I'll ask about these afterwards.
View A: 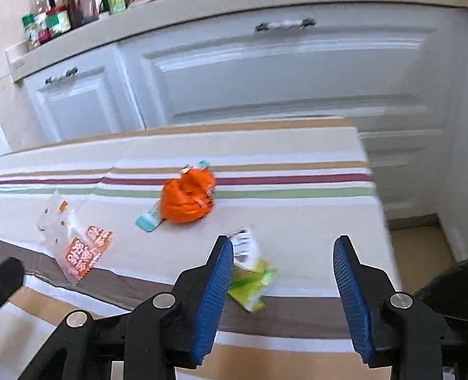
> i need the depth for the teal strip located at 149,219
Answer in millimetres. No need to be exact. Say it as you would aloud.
two hundred sixty-two millimetres
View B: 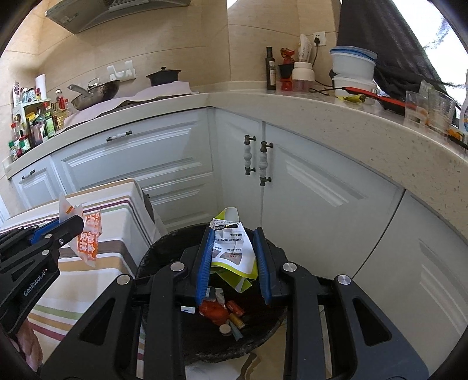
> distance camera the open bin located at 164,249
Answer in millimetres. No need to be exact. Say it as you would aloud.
three hundred thirty-seven millimetres
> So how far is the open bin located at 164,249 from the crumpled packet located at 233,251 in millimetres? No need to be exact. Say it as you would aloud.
two hundred ninety millimetres
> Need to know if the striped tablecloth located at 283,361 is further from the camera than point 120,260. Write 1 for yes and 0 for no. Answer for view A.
0
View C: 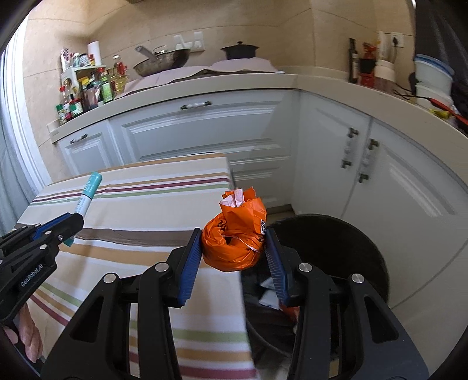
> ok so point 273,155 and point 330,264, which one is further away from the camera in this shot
point 273,155
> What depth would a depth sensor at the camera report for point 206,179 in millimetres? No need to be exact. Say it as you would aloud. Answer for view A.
two hundred forty-five millimetres
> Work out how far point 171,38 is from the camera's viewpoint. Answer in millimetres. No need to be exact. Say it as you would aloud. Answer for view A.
five hundred ninety-one millimetres
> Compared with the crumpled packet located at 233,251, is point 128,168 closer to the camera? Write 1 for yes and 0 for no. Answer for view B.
0
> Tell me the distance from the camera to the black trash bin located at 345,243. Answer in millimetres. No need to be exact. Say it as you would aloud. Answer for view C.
three hundred six millimetres
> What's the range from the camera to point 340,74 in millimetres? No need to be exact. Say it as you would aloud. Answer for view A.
five hundred eighty-three millimetres
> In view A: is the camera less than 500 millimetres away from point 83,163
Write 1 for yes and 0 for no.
1
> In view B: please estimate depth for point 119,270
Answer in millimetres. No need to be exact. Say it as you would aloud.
one hundred ninety-nine millimetres
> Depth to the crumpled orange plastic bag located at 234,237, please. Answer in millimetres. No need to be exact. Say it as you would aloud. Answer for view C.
one hundred four millimetres
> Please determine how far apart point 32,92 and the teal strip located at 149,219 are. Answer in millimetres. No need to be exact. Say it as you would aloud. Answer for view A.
seven hundred seventy-two millimetres
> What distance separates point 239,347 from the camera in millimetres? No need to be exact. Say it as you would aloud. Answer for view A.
one hundred fifty-six millimetres
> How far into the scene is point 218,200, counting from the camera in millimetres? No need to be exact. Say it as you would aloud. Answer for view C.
two hundred ninety-one millimetres
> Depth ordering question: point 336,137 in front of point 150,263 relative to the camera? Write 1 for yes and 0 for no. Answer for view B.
1
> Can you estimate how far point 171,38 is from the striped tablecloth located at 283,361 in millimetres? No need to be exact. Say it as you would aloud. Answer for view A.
six hundred thirty-eight millimetres
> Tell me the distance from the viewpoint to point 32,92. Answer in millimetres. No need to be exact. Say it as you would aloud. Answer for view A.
seven hundred twenty-two millimetres
